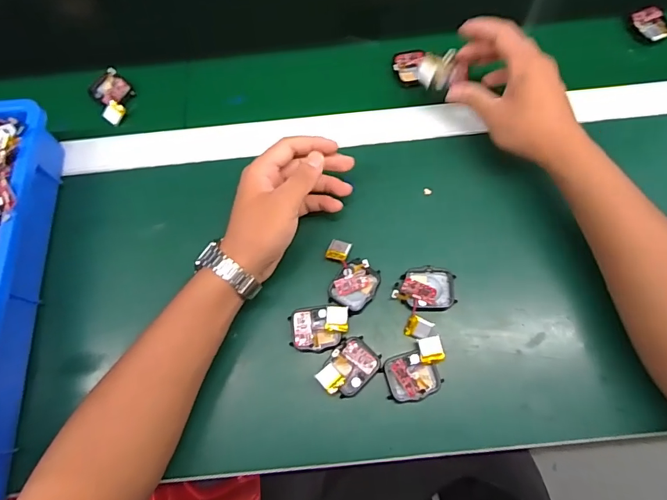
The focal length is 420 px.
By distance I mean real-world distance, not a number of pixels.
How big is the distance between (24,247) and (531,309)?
0.451 metres

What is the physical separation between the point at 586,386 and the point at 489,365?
3.15 inches

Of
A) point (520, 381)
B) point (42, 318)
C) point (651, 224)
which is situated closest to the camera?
point (651, 224)

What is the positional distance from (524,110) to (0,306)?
1.509 feet

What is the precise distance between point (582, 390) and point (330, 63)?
1.441ft

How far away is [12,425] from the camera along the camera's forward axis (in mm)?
357

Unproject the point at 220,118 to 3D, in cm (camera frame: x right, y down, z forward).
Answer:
(-12.5, -14.7, 47.4)

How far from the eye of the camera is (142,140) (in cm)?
45.7

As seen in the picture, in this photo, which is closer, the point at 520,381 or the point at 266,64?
the point at 520,381

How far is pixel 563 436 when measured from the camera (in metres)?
0.339

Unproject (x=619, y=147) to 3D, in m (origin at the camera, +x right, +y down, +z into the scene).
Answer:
(0.294, -0.106, 0.428)

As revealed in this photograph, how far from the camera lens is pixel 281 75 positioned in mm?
512

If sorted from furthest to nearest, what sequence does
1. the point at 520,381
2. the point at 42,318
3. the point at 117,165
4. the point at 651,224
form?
the point at 117,165 > the point at 42,318 > the point at 520,381 > the point at 651,224

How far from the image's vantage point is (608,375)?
0.348 metres

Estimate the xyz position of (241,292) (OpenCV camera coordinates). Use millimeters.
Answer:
(-73, 34, 340)

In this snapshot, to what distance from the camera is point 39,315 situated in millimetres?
398

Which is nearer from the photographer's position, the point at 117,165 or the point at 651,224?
the point at 651,224

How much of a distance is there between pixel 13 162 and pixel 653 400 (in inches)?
22.74

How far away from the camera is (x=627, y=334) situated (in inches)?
13.65

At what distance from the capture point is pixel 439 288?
383 mm

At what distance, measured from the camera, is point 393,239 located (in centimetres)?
40.3

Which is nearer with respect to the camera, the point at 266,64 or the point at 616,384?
the point at 616,384

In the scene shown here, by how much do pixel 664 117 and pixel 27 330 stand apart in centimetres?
63.4
